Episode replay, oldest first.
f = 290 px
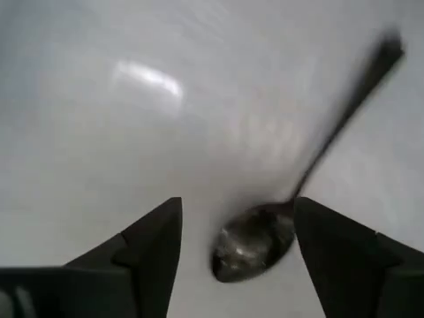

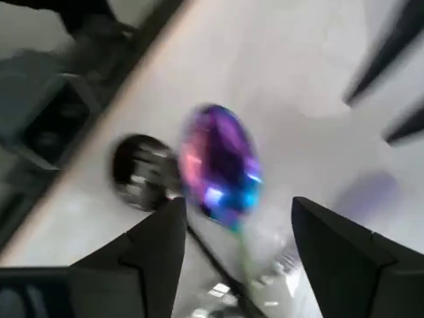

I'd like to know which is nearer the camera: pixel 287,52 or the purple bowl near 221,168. the purple bowl near 221,168
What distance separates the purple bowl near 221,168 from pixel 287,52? about 125 millimeters
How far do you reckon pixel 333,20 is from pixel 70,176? about 214 millimeters
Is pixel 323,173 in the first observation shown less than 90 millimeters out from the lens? no
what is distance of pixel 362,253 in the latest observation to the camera about 66 millimeters
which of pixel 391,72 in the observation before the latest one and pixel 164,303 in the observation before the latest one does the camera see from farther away pixel 391,72 in the observation before the latest one
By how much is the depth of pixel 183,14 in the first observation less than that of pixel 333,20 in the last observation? 40 millimeters
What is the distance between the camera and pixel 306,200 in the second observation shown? about 102 millimeters
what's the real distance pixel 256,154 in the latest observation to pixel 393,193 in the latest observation about 89 millimeters
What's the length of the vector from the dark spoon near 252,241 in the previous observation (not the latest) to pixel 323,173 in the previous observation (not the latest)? about 67 millimeters
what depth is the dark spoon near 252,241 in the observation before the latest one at about 196 millimeters
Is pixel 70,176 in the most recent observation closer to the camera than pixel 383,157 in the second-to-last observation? yes
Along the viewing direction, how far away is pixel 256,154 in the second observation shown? about 178 millimeters
